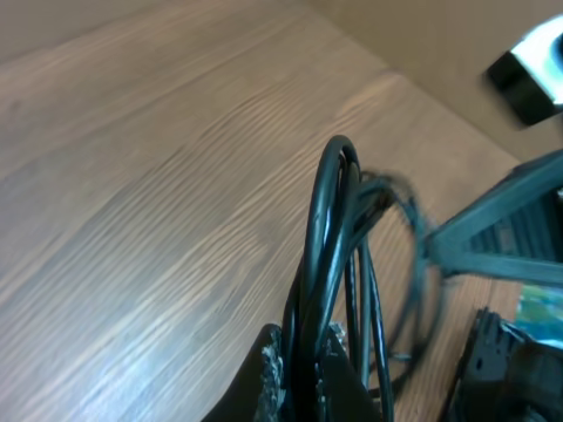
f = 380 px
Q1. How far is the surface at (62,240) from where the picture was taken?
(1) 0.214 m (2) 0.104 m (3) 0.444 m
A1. (3) 0.444 m

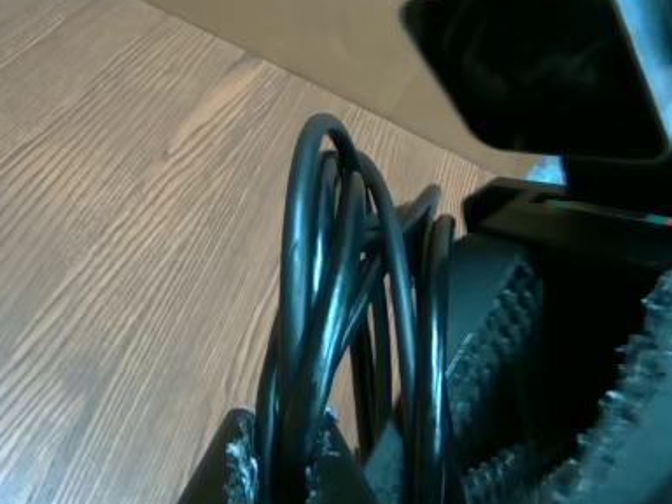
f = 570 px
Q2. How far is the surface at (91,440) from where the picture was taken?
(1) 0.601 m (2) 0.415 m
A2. (2) 0.415 m

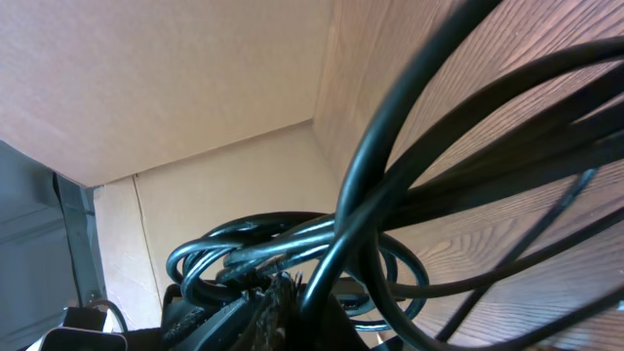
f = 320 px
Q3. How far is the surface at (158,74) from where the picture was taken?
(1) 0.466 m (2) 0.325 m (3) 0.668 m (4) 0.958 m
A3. (3) 0.668 m

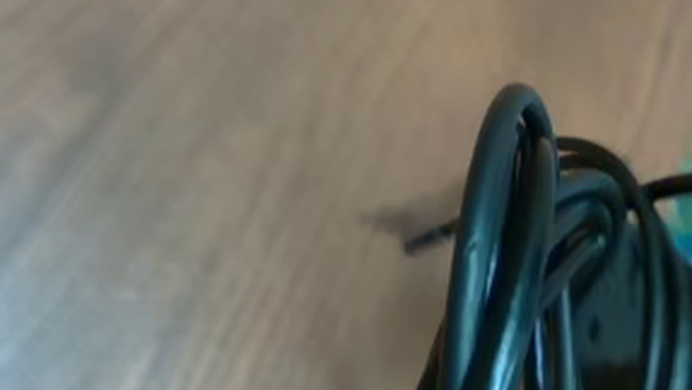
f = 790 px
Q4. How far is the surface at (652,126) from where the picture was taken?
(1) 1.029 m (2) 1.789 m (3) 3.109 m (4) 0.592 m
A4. (4) 0.592 m

